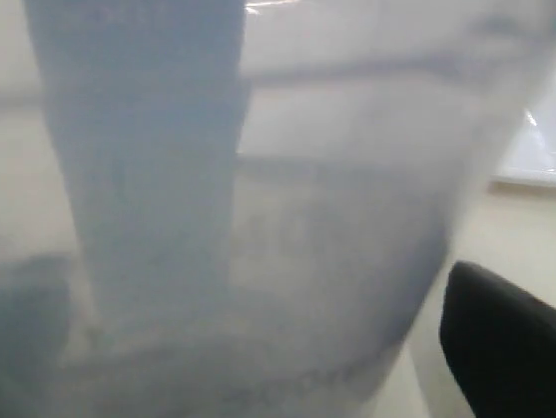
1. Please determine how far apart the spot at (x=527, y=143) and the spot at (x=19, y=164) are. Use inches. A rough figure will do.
9 inches
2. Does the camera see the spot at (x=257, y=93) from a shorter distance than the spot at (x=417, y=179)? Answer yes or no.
no
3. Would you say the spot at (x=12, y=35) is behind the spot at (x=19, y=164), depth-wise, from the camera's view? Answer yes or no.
yes
